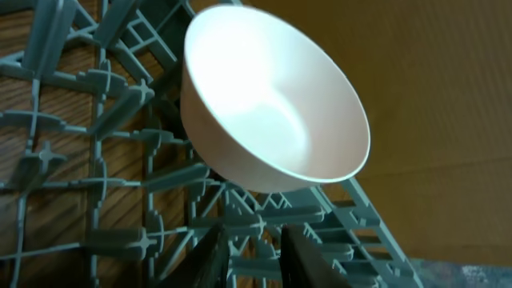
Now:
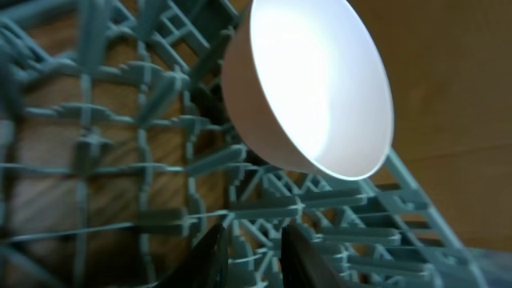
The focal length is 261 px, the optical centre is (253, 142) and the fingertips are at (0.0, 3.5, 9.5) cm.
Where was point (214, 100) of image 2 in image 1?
[179, 113]
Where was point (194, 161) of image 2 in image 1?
[154, 175]
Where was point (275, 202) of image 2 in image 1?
[237, 220]
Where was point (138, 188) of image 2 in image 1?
[89, 204]
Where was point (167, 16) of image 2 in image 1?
[133, 25]
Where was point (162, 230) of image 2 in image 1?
[116, 250]
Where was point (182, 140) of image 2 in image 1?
[142, 153]
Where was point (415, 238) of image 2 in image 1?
[366, 252]
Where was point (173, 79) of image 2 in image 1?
[138, 93]
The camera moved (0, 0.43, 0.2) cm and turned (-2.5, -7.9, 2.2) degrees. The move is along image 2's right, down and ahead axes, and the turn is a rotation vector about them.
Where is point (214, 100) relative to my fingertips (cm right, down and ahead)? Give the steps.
In image 1: (179, 113)
Lens distortion: small
Corrected for the turn = (179, 113) rotated by (2.5, 7.9, -2.2) degrees = (215, 105)
Shift in y = 105 − 100 = 5 px, too small to triangulate
Estimated depth ≈ 23.3 cm
Right of the camera = (x − centre x) × depth ÷ focal length = (214 − 253) × 23.3 ÷ 261 = -3.5 cm
Down from the camera = (y − centre y) × depth ÷ focal length = (100 − 142) × 23.3 ÷ 261 = -3.7 cm
From the fingertips = (right, down, depth) − fingertips = (-3.5, -3.7, 23.3) − (0.0, 3.5, 9.5) = (-3.5, -7.2, 13.8) cm
If I closed now, would that point be between the fingertips? no
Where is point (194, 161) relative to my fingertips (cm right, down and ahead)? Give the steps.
In image 1: (154, 175)
Lens distortion: small
Corrected for the turn = (154, 175) rotated by (2.5, 7.9, -2.2) degrees = (195, 165)
Shift in y = 165 − 161 = 4 px, too small to triangulate
Estimated depth ≈ 20.3 cm
Right of the camera = (x − centre x) × depth ÷ focal length = (194 − 253) × 20.3 ÷ 261 = -4.6 cm
Down from the camera = (y − centre y) × depth ÷ focal length = (161 − 142) × 20.3 ÷ 261 = 1.5 cm
From the fingertips = (right, down, depth) − fingertips = (-4.6, 1.5, 20.3) − (0.0, 3.5, 9.5) = (-4.6, -2.0, 10.8) cm
If I closed now, would that point be between the fingertips? no
